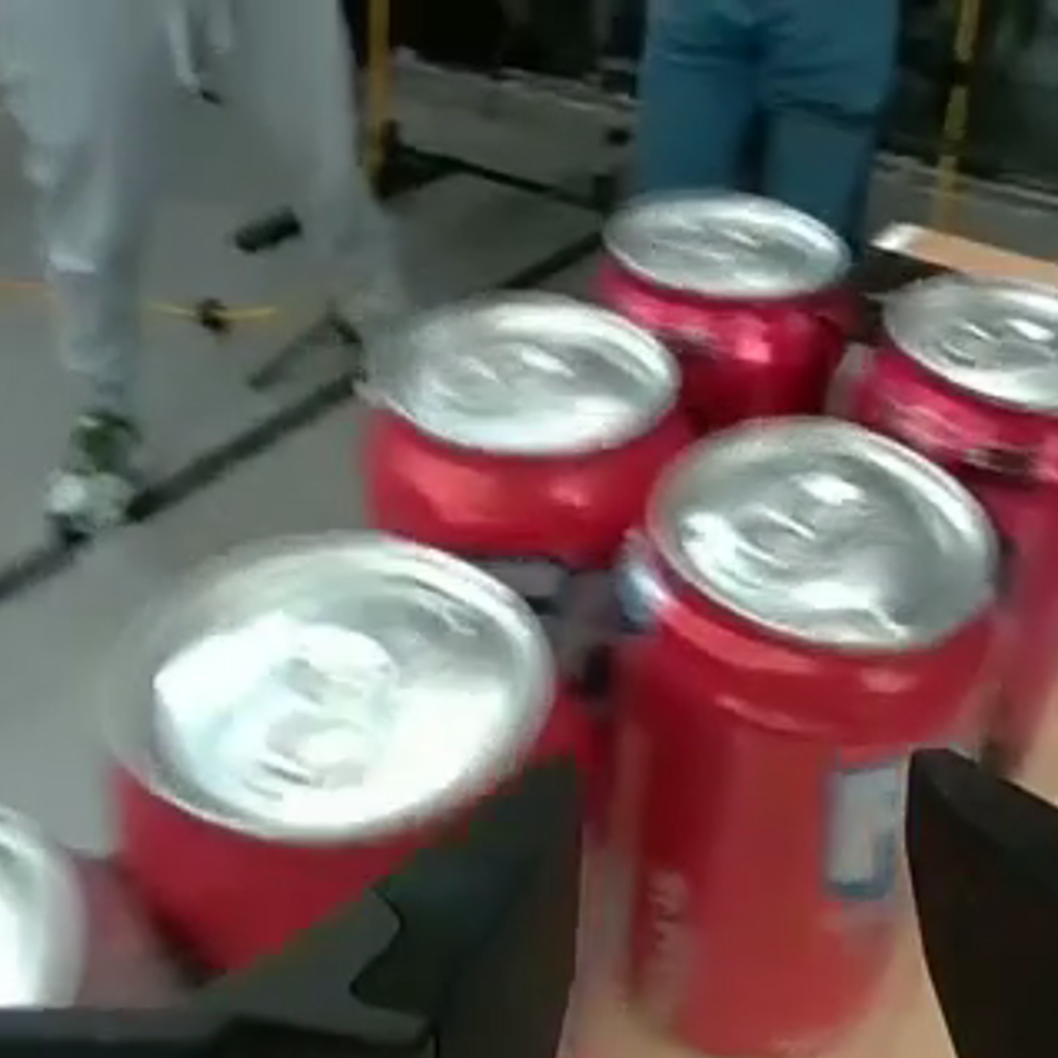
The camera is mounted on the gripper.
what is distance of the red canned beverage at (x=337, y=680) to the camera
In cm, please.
Roughly 13.7 cm
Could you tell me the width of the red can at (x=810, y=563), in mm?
Roughly 52 mm
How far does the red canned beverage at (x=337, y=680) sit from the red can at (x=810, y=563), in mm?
Roughly 70 mm
